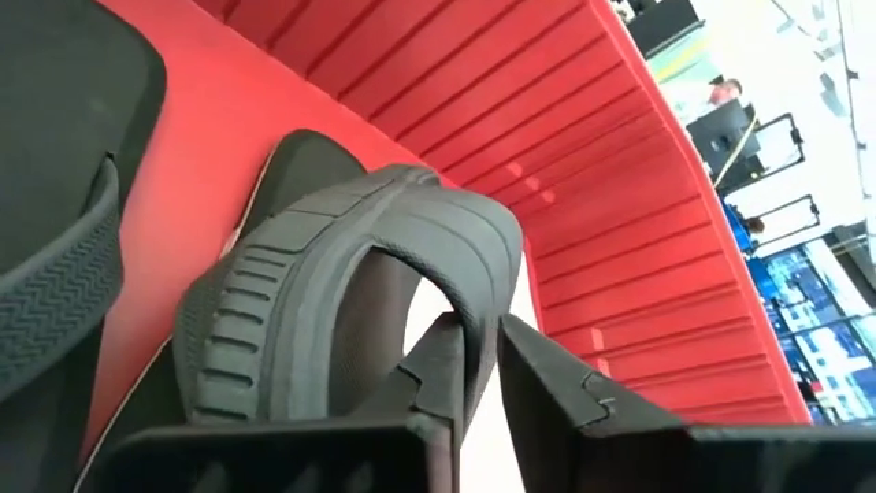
Query: Along the gripper's forward direction, how far do the fingertips have left to the black slide at (80, 67) (centimetres)? Answer in JSON.
Result: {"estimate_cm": 12.3}
Query: By how much, and which way, is the black slide at (80, 67) off to the side of the gripper (centimetres)? Answer in JSON. Positive means right.
Result: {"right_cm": -17.8}
